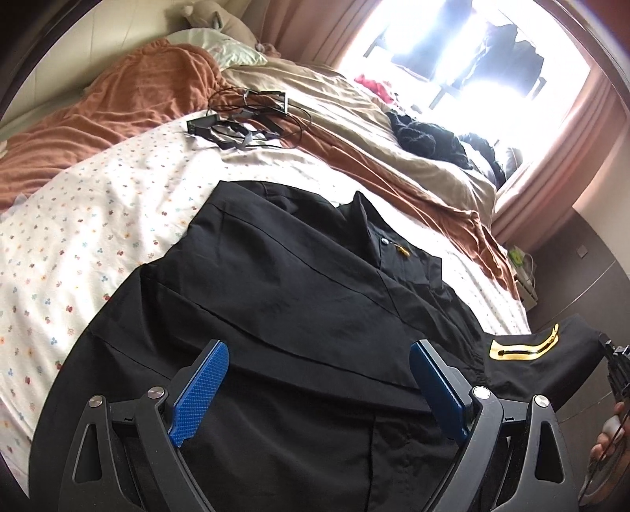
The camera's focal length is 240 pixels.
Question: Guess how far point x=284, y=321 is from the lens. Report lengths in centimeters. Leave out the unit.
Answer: 22.1

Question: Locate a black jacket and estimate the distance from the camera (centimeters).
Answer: x=299, y=299, 24.5 centimetres

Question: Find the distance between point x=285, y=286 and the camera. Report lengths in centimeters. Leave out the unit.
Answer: 24.6

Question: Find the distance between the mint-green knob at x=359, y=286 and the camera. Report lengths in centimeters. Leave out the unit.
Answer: not in frame

